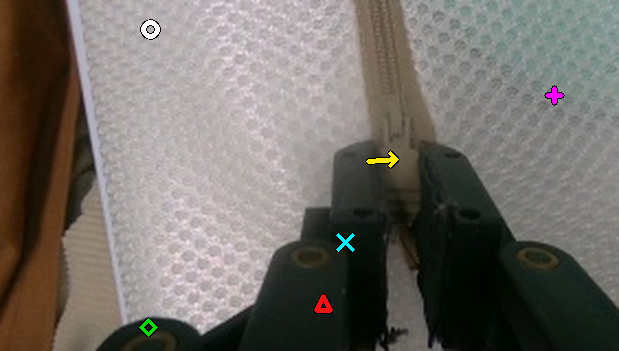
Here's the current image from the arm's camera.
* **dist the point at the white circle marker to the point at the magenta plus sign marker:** 112 mm
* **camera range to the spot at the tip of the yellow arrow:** 102 mm
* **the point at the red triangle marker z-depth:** 62 mm
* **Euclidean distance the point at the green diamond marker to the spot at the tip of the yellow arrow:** 60 mm
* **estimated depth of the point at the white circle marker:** 126 mm
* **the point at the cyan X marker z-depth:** 76 mm
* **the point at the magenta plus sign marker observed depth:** 130 mm
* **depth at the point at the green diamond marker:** 63 mm
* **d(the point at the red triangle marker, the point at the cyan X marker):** 15 mm
